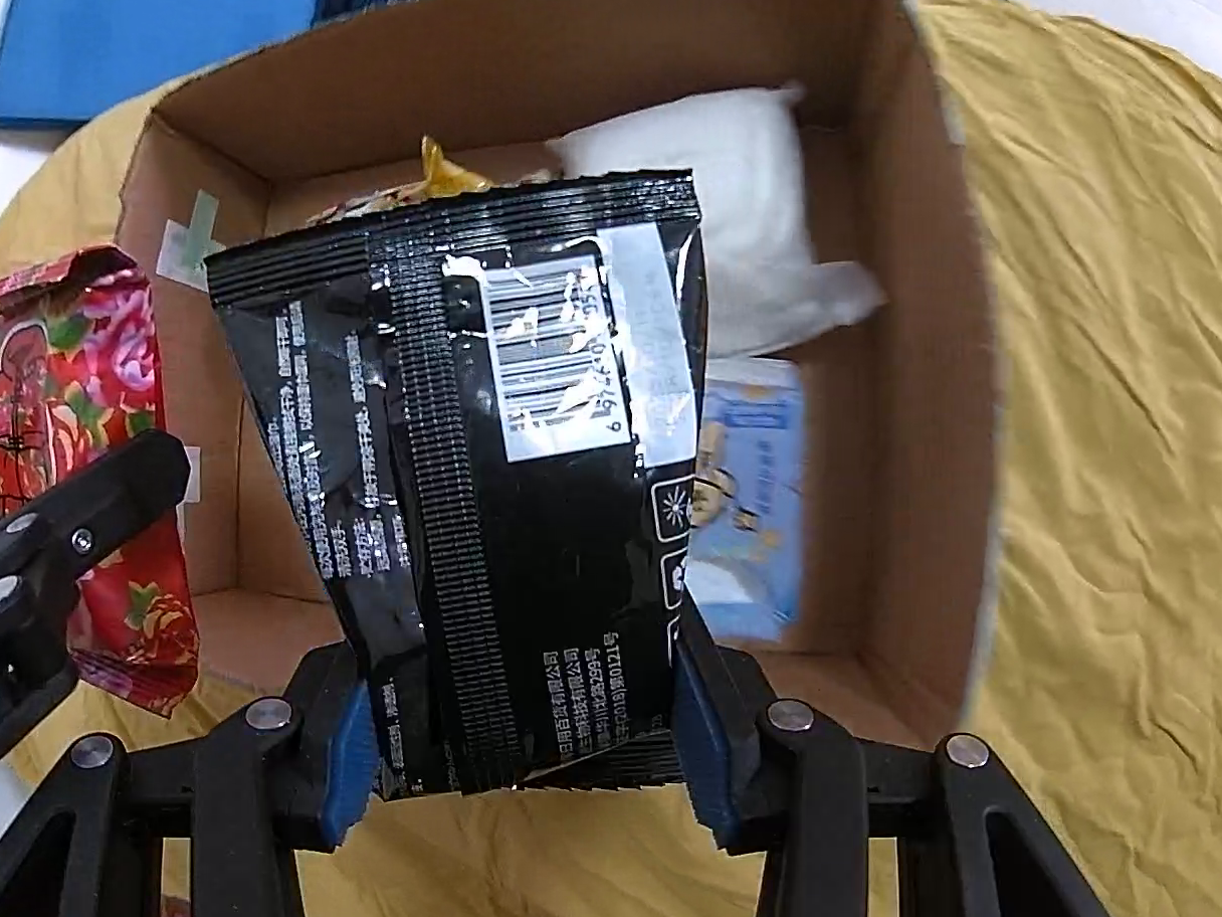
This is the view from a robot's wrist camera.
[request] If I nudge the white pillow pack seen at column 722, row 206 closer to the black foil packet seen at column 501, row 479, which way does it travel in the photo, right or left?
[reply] left
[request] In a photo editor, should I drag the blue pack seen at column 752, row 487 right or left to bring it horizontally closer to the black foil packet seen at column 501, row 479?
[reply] left
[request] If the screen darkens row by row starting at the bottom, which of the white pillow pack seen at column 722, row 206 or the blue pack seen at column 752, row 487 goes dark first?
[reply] the blue pack
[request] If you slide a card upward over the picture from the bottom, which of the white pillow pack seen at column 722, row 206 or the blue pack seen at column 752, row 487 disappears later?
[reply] the white pillow pack
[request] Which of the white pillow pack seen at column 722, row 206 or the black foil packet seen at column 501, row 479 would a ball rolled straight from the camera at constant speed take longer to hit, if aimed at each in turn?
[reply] the white pillow pack
